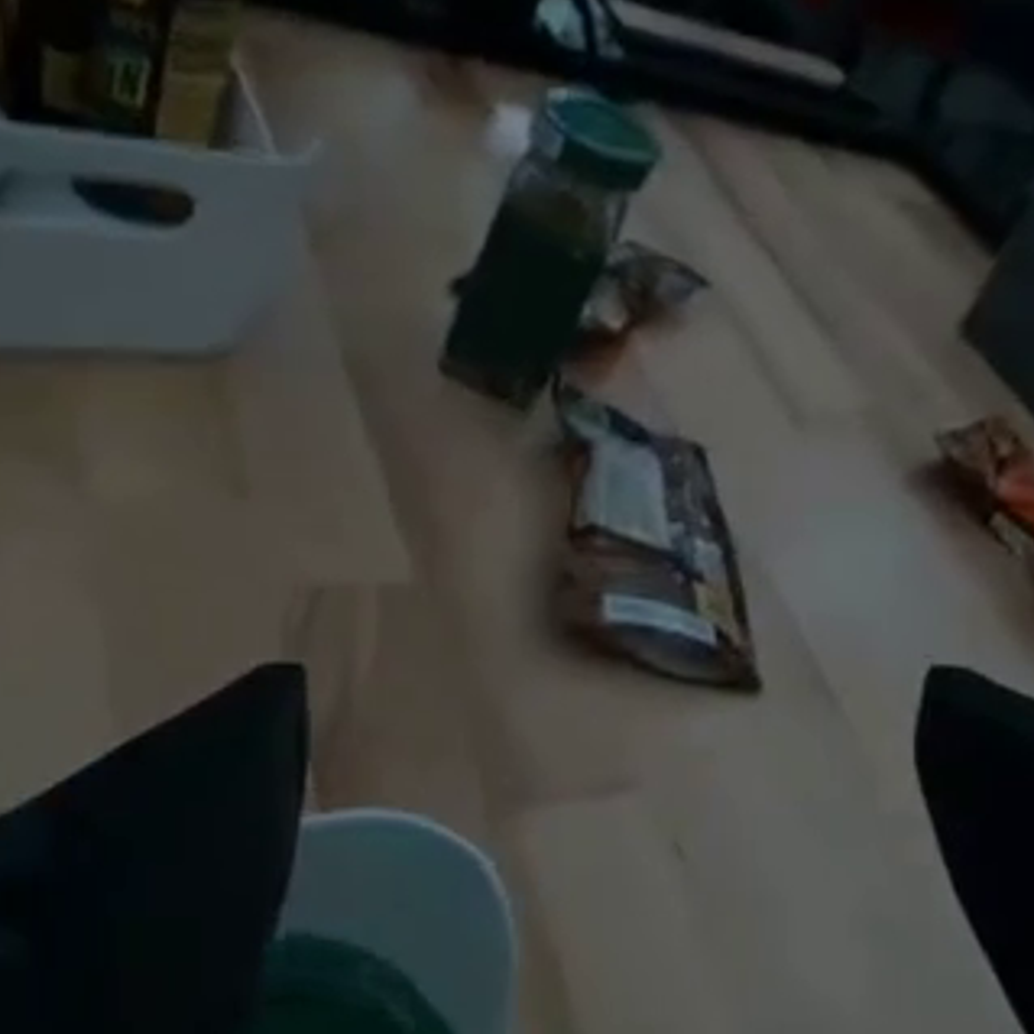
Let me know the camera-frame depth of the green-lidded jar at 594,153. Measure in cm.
Depth: 34.4 centimetres.
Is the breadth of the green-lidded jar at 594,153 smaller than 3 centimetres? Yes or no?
No.
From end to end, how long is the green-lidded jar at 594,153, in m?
It measures roughly 0.112 metres.
